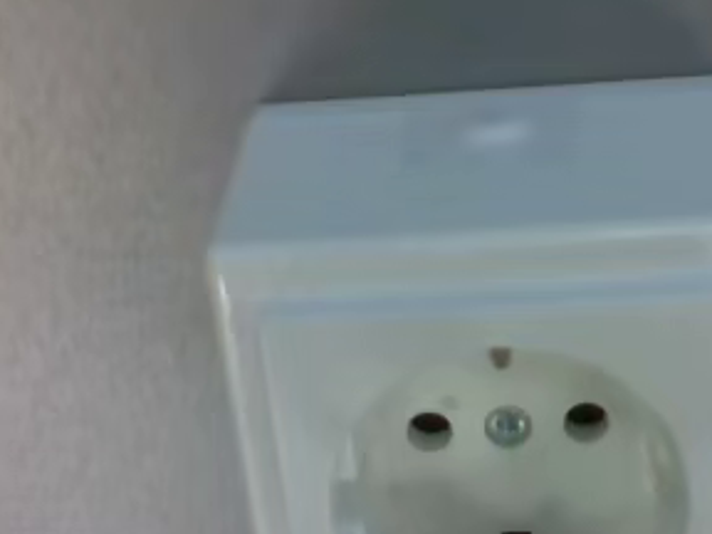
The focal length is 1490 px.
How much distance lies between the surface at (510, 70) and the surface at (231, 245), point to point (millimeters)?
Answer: 52 millimeters
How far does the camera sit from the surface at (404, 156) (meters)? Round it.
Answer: 0.17 meters
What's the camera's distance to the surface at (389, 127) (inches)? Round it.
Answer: 7 inches
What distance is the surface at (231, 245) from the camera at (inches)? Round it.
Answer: 6 inches
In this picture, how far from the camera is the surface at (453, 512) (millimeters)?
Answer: 182 millimeters
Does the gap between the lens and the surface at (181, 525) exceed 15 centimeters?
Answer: yes
